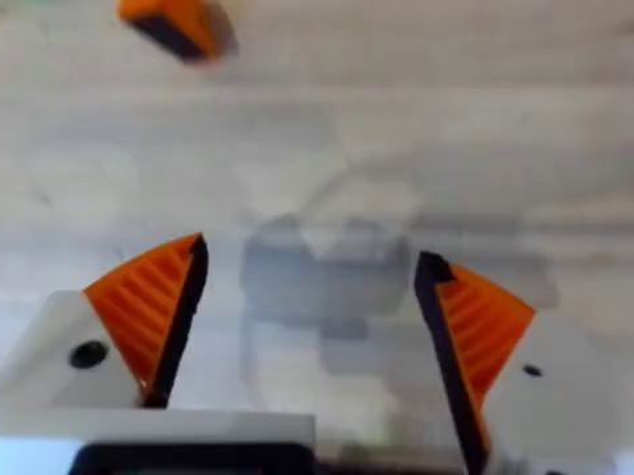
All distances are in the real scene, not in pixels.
The direct distance between point (330,416) and point (581,102) works out to 9.4 inches.
The distance from the camera to point (424,445) comes out to 11.9 inches.
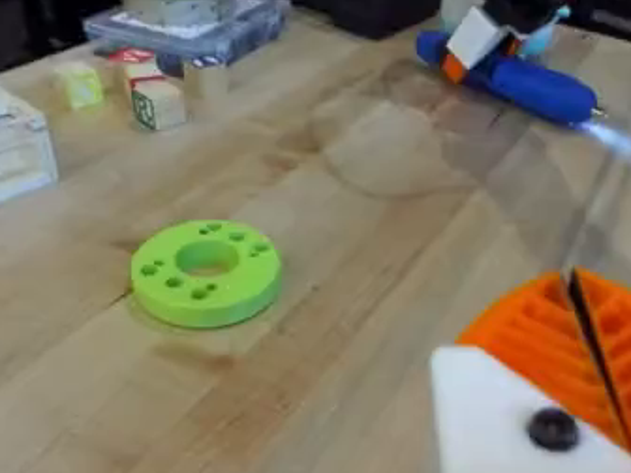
The direct distance between point (205,109) and point (432,25) works out to 14.5 inches.
The distance from the camera to point (205,109) comes out to 25.4 inches.
